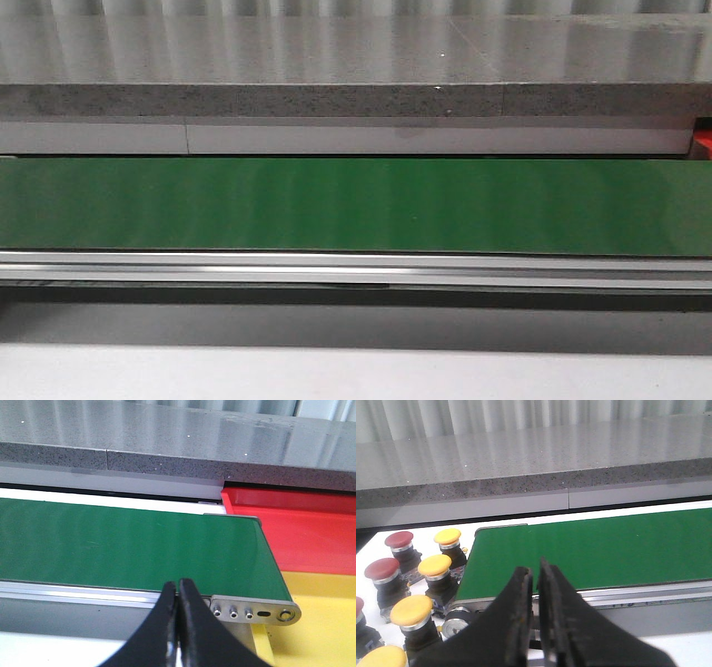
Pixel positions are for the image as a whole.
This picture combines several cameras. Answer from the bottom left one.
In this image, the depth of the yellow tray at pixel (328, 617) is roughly 31.6 cm.
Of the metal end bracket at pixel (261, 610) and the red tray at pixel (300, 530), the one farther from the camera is the red tray.
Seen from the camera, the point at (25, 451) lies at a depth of 50.1 cm.
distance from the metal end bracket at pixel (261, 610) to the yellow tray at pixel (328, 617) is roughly 12.8 cm
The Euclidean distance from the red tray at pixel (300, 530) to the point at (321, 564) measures 9.2 cm.
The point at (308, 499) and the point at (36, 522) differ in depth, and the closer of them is the point at (36, 522).
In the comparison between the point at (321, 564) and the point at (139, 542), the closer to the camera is the point at (139, 542).
